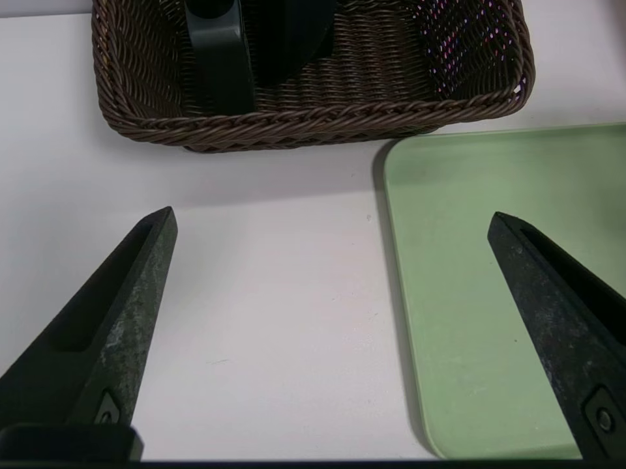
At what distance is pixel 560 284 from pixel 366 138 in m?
0.298

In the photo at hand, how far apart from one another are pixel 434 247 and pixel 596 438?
11.13 inches

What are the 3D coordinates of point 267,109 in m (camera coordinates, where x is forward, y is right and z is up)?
(0.380, -0.041, 0.113)

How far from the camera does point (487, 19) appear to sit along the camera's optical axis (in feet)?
1.065

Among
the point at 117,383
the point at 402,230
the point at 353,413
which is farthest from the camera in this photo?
the point at 402,230

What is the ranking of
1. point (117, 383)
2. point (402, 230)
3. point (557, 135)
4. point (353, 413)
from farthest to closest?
point (557, 135) > point (402, 230) > point (353, 413) > point (117, 383)

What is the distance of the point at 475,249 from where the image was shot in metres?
0.359

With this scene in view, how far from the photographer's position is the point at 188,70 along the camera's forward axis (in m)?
0.385

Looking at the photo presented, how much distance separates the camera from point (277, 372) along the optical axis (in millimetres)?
323

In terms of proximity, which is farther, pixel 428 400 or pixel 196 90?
pixel 196 90

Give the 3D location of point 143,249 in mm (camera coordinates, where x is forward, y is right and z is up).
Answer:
(100, -41, -4)

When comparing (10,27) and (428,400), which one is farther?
(10,27)

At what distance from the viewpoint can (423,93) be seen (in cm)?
39.4

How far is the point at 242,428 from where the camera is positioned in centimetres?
30.9

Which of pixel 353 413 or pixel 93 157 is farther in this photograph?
pixel 93 157

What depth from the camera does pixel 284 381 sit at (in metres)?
0.321

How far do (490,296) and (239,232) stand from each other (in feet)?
0.702

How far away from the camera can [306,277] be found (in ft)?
1.135

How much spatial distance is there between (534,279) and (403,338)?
247 millimetres

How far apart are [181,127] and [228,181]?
0.102 metres

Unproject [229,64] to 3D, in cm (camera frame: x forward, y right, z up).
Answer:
(29.5, -5.9, 12.0)

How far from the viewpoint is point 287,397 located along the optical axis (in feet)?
1.042

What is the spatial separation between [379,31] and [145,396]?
1.263ft
